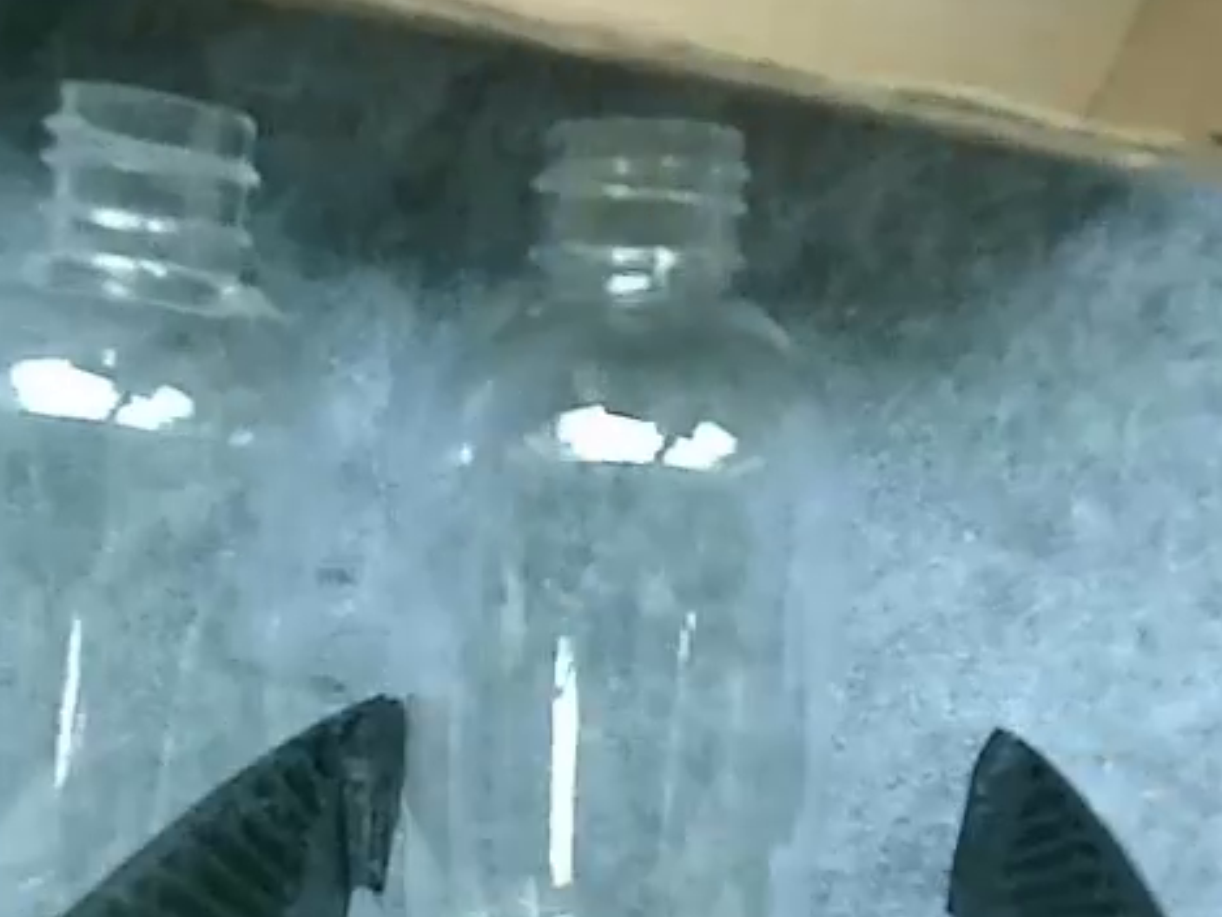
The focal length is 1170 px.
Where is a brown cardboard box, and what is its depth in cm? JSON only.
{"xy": [1129, 27], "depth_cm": 11.5}
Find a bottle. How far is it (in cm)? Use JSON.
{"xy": [608, 782], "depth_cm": 13.9}
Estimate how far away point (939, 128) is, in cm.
11.8
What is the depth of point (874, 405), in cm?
12.7
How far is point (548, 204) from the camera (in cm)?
12.6
